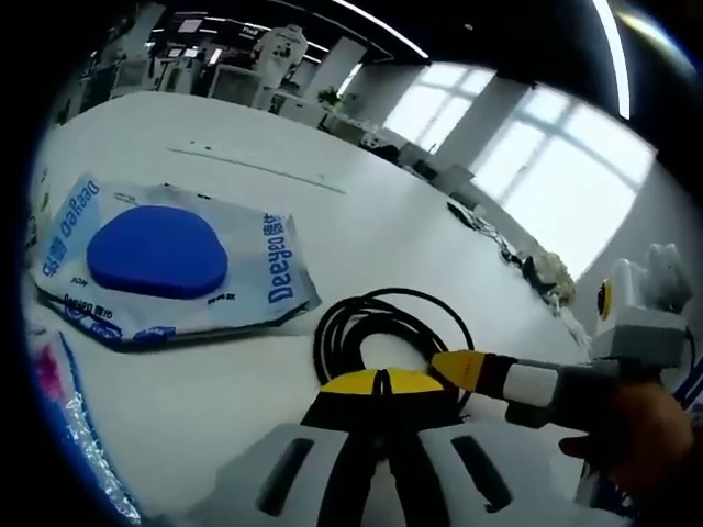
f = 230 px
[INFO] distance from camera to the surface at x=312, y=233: 22.8 cm
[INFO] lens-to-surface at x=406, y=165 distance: 245.3 cm
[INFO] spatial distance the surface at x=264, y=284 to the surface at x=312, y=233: 10.8 cm
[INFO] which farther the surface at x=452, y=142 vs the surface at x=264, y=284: the surface at x=452, y=142
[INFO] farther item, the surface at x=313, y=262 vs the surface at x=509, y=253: the surface at x=509, y=253
